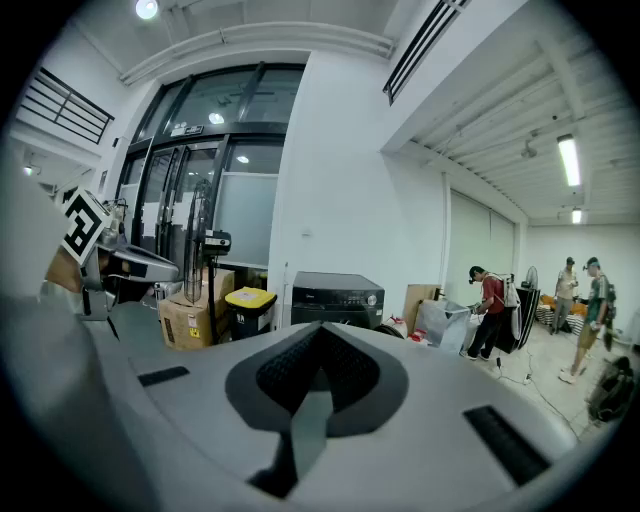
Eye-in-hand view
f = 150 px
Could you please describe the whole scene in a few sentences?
This is a wide fisheye view of a bright indoor space with white walls, tall dark-framed glass doors and a black boxy appliance near the wall. Cardboard boxes and a black bin with a yellow lid stand by the doors, while three people are on the right side of the room. A pale gripper with dark parts fills the foreground.
closer to camera: the black machine at [337, 297] or the surface at [448, 348]?
the black machine at [337, 297]
What depth would a depth sensor at the camera report for the yellow-lidded bin at [250, 299]? Report lengths in centimetres.
about 125 cm
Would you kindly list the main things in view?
I can see a gripper, glass doors, a cardboard box, a yellow-lidded bin, a black appliance, a standing fan, a black-and-white marker, three people and ceiling lights.
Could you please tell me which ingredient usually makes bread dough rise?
Yeast.
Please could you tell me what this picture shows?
It shows a white-walled indoor workspace seen through a fisheye camera above a pale gripper, with people, boxes and equipment around the room.
What is the true 3D distance from the yellow-lidded bin at [250, 299] to the black machine at [337, 297]? Report lengths in centimetres.
about 84 cm
